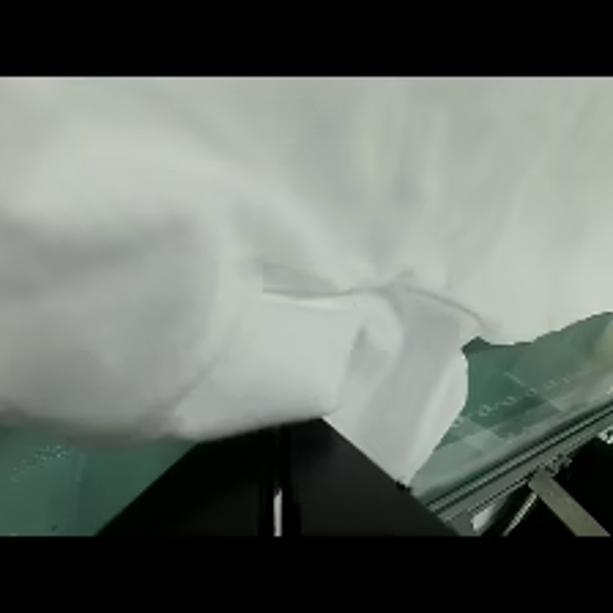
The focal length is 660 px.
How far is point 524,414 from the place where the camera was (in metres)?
0.448

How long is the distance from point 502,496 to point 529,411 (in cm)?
10.7

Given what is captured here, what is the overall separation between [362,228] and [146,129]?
8.5 centimetres

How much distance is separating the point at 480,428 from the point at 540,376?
6.2 centimetres

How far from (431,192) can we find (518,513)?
1.468 feet

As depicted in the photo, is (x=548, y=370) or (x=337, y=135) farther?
(x=548, y=370)

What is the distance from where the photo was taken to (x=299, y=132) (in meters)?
0.158

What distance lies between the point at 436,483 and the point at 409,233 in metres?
0.227

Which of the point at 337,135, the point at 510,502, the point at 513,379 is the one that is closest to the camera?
the point at 337,135

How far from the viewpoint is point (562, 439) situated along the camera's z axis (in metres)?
0.566

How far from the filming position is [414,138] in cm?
19.1

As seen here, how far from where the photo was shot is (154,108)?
126mm

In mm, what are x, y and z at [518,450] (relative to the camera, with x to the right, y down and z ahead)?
(177, 101, 499)

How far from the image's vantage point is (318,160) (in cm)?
16.7

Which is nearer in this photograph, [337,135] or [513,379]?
[337,135]

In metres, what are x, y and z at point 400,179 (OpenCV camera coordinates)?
(0.035, -0.041, 0.197)

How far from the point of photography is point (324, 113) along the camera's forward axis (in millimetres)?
159

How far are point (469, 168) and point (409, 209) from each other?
32mm

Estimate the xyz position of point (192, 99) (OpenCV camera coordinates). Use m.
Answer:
(-0.019, -0.044, 0.132)

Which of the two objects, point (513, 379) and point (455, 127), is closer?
point (455, 127)

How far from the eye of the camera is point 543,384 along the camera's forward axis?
0.439m

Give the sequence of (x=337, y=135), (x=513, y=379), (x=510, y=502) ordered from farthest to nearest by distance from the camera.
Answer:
(x=510, y=502) > (x=513, y=379) > (x=337, y=135)

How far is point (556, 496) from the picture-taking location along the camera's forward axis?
0.561 metres
